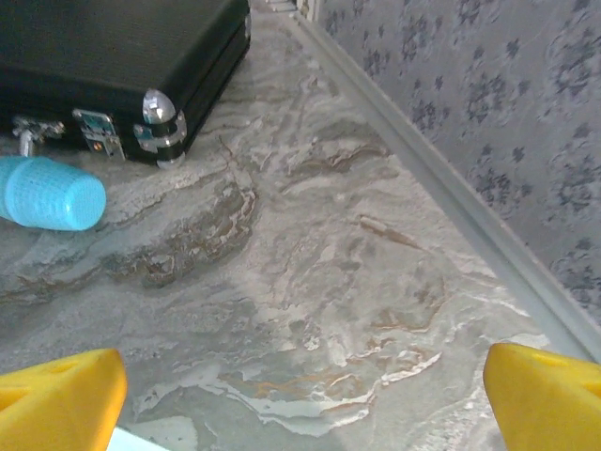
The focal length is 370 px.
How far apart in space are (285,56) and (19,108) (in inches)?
10.23

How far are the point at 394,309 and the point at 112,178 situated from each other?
22.7 centimetres

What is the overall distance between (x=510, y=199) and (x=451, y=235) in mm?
106

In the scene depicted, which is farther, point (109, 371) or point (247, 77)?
point (247, 77)

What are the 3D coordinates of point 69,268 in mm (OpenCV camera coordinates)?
(-147, 27, 230)

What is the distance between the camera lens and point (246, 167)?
0.975ft

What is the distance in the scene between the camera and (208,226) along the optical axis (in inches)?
10.19

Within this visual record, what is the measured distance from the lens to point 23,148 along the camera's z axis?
0.841ft

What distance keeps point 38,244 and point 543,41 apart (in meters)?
0.386

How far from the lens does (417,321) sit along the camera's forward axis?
22.9 cm

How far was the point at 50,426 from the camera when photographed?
0.069 meters

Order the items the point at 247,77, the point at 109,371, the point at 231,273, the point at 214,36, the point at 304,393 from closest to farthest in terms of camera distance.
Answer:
1. the point at 109,371
2. the point at 304,393
3. the point at 231,273
4. the point at 214,36
5. the point at 247,77

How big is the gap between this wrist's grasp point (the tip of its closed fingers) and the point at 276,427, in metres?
0.116

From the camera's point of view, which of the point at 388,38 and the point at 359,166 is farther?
the point at 388,38

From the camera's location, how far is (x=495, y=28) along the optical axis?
1.002ft

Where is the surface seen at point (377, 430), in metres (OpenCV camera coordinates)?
(0.039, 0.107, 0.190)

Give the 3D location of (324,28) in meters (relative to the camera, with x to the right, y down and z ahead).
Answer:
(0.034, -0.294, 0.544)

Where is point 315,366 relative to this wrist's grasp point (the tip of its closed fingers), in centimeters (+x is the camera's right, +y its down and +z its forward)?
(0.6, 4.4, 11.4)

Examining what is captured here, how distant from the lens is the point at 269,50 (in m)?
0.413

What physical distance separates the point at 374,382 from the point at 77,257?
0.655ft

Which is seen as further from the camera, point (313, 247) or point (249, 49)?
point (249, 49)

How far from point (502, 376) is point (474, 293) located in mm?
172

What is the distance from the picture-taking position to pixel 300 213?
0.273 m

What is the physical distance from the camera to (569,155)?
277 millimetres

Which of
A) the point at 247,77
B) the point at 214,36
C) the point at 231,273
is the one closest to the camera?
the point at 231,273

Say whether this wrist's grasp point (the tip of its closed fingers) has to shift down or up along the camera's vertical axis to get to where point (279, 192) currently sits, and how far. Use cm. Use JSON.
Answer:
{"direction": "up", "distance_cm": 6.2}

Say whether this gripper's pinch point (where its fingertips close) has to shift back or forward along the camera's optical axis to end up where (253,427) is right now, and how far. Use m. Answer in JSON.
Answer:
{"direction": "forward", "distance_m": 0.093}
